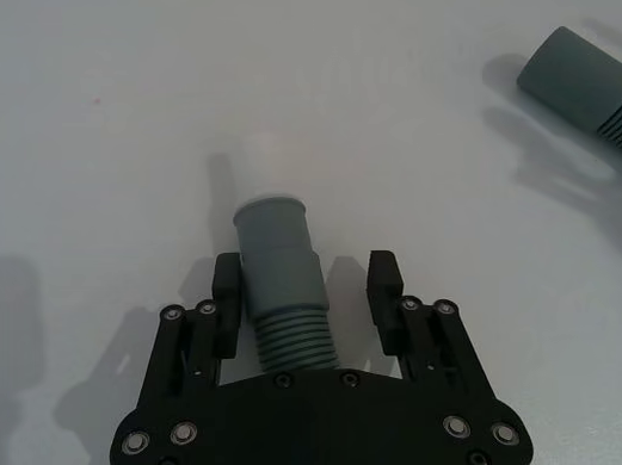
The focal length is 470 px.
Prompt: If you stretched a string from the counter located at (53, 74) straight to the spot at pixel (178, 223), how long would it be? (in cm) Just the number.
Response: 8.4

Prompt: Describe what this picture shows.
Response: A black robotic gripper has its open fingers on either side of a grey-green ribbed hose end on a pale surface, with a similar piece at the upper right.

Prompt: Please identify which of the spot at pixel (275, 233) and the spot at pixel (598, 287) is nearest the camera.
Response: spot at pixel (275, 233)

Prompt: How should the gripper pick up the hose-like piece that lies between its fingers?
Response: Close the fingers gently around its smooth sides.

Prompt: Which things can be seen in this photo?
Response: A black two-fingered gripper, two grey-green hose-like pieces with ribbed sections, and a pale surface.

